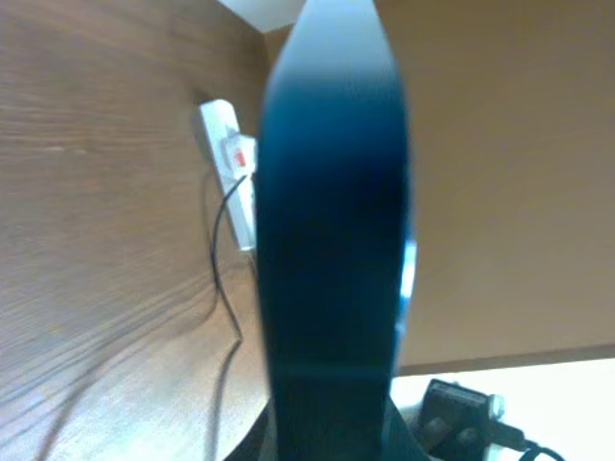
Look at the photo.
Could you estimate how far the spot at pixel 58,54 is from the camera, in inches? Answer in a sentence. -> The distance between the lens and the spot at pixel 58,54 is 14.2 inches.
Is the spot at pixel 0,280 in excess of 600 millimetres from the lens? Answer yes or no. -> no
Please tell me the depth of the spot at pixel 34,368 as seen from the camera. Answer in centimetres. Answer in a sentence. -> From where the picture was taken, the spot at pixel 34,368 is about 28.2 centimetres away.
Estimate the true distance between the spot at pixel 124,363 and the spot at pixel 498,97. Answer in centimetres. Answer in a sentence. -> The Euclidean distance from the spot at pixel 124,363 to the spot at pixel 498,97 measures 78.1 centimetres.
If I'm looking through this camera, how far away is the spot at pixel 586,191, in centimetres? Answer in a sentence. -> From the viewpoint of this photo, the spot at pixel 586,191 is 79.0 centimetres away.
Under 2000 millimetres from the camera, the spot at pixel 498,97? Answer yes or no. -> yes
